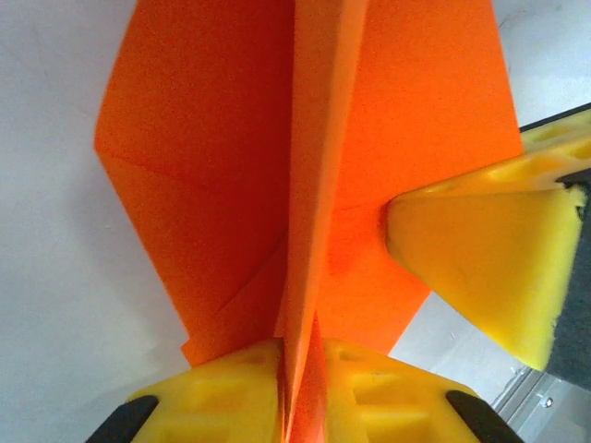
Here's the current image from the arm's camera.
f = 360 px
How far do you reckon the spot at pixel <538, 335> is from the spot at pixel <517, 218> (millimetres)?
22 millimetres

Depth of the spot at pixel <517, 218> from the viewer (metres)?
0.062 metres

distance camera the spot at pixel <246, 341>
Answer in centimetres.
9.6 centimetres

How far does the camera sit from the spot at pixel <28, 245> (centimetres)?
6.2 centimetres

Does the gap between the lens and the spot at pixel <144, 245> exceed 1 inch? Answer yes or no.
Yes

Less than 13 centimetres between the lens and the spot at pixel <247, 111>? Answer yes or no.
Yes

